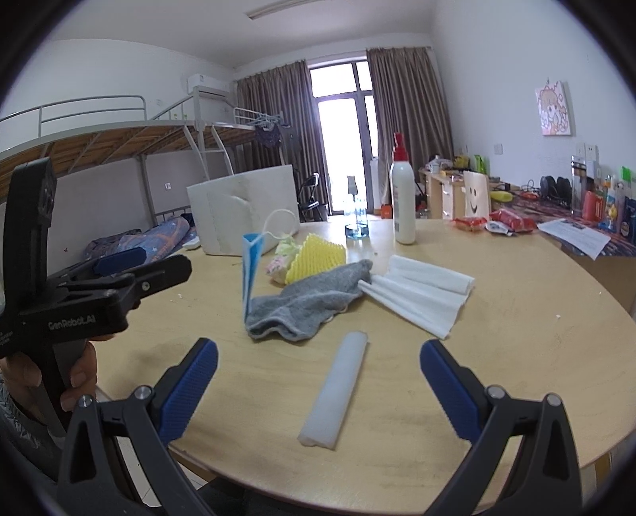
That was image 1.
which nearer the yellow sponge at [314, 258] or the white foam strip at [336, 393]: The white foam strip.
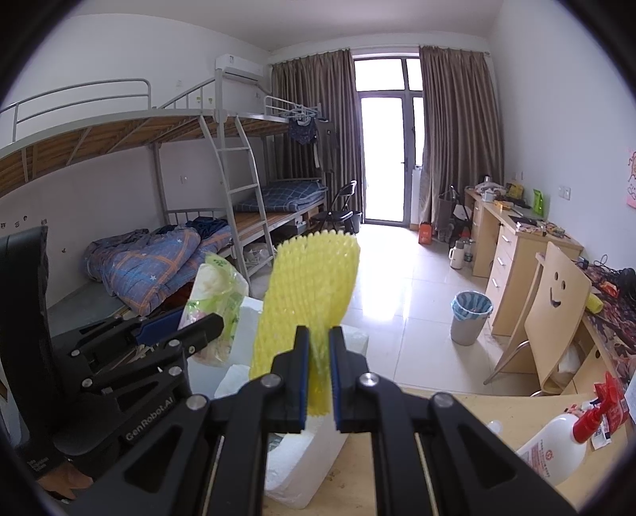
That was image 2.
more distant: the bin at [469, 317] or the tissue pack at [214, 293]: The bin.
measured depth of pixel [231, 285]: 0.2m.
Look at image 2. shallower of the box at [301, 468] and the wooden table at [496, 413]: The box.
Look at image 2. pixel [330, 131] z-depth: 3.0m.
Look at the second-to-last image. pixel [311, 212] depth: 3.3m.
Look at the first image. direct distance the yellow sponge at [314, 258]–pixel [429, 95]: 3.8m.
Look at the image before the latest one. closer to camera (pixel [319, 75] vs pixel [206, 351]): Pixel [206, 351].
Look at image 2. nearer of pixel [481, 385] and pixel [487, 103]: Pixel [481, 385].
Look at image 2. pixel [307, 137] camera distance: 2.4m.
